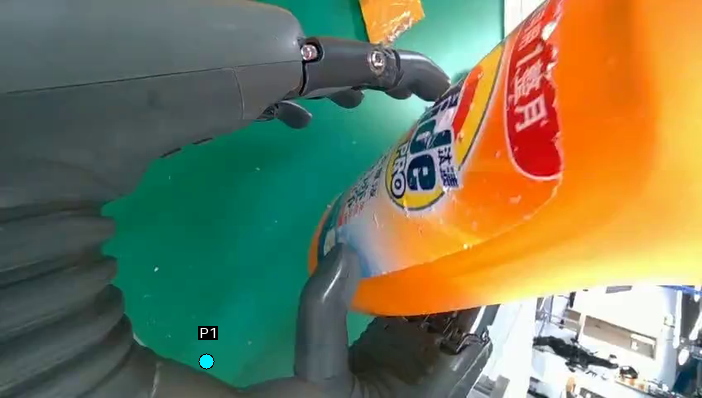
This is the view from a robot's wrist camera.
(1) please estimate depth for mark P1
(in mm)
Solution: Roughly 298 millimeters from the viewpoint.
